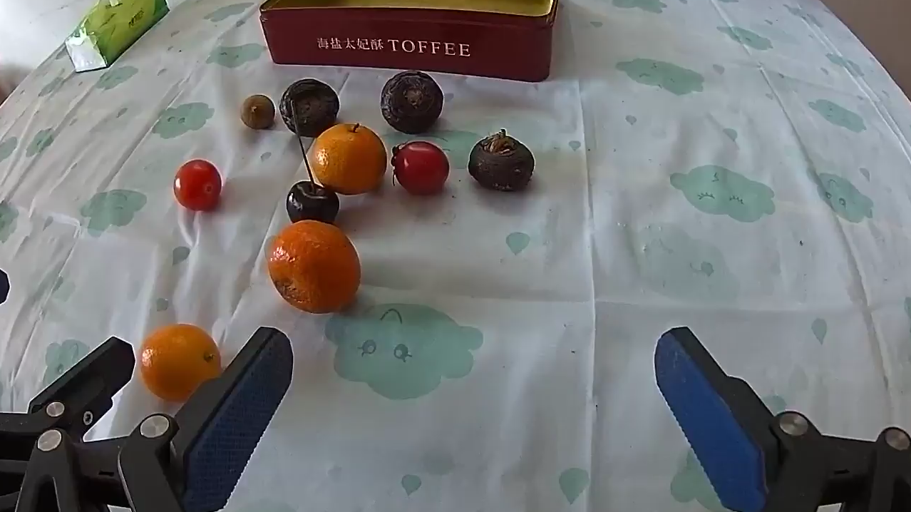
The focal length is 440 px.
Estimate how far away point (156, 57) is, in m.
0.370
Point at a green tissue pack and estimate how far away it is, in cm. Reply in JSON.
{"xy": [133, 2], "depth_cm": 39.2}
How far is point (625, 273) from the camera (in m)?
0.200
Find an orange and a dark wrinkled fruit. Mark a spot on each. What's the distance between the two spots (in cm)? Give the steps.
Orange: at (311, 260), depth ≈ 16.6 cm
Dark wrinkled fruit: at (410, 95), depth ≈ 25.6 cm
Difference across the image ≈ 9.2 cm
Depth difference = 25.6 - 16.6 = 9.0 cm
Straight-line distance = sqrt(difference across the image^2 + depth difference^2) = sqrt(9.2^2 + 9.0^2) = 12.9 cm
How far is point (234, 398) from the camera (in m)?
0.074
